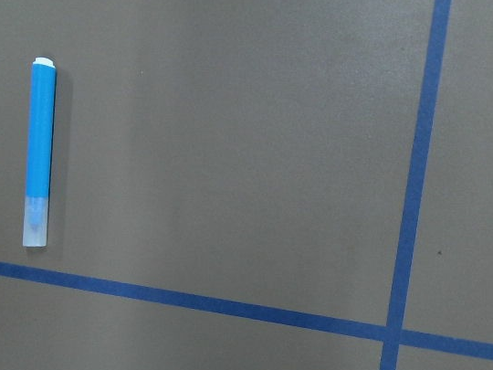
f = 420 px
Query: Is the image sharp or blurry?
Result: Fairly sharp.
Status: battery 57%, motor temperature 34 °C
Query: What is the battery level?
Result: 57%
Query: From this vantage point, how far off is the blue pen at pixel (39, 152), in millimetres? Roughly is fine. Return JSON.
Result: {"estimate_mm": 297}
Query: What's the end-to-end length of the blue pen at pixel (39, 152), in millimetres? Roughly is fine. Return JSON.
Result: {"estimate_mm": 135}
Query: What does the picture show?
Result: A blue pen or marker lies on a plain grey surface marked with two crossing dark blue lines.
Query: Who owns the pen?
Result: Can't tell from the photo.
